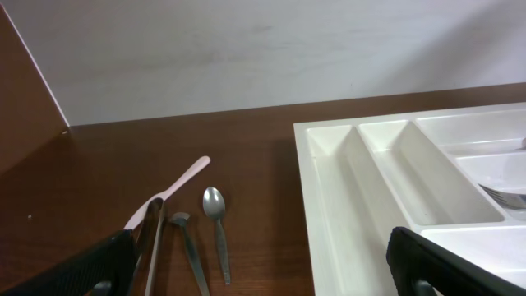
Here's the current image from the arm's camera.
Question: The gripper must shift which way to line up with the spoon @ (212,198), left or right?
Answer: Left

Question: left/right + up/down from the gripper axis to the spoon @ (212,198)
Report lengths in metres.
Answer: 0.06 metres left / 0.13 metres down

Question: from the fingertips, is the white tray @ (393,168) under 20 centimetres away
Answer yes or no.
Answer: No

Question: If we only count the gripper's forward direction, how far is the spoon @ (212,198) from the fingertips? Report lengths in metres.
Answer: About 0.20 metres

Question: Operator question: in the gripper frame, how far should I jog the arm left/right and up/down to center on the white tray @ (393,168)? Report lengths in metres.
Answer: 0.19 metres right / 0.12 metres down

